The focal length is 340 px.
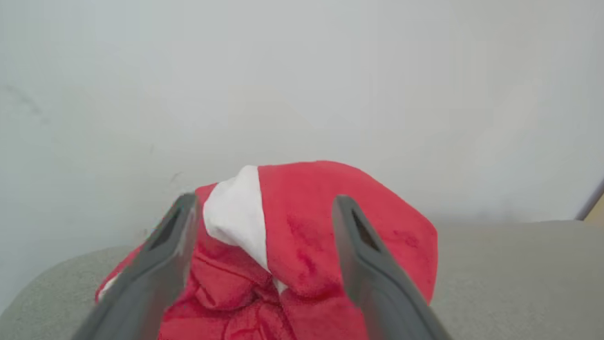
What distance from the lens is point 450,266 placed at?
0.361m

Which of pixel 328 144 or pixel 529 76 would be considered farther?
pixel 529 76

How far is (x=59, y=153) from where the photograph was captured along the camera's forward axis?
0.345 meters

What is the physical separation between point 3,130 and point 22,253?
168 mm

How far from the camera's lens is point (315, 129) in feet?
1.559

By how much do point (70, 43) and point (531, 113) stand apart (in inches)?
29.30

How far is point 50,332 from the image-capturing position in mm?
221

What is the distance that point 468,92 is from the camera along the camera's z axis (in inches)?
22.13

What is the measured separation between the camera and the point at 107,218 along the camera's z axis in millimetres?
404

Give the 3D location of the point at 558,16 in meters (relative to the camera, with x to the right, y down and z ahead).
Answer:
(0.408, -0.245, 0.561)

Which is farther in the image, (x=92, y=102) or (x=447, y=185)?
(x=447, y=185)

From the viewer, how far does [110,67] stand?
329 millimetres

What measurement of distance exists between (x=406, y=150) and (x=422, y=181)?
0.304 feet

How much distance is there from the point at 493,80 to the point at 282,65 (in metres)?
0.370

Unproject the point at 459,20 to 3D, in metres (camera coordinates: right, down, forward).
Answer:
(0.215, -0.207, 0.484)

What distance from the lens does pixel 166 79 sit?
14.12 inches

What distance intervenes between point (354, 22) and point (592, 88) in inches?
23.41

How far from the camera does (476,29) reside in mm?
505

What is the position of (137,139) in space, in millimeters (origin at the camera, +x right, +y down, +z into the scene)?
(-194, -37, 375)

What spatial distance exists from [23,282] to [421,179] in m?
0.639

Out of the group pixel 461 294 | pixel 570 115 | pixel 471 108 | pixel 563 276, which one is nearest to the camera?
pixel 461 294

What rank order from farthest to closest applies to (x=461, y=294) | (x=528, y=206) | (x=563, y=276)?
(x=528, y=206) > (x=563, y=276) > (x=461, y=294)

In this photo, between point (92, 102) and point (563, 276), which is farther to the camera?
point (563, 276)
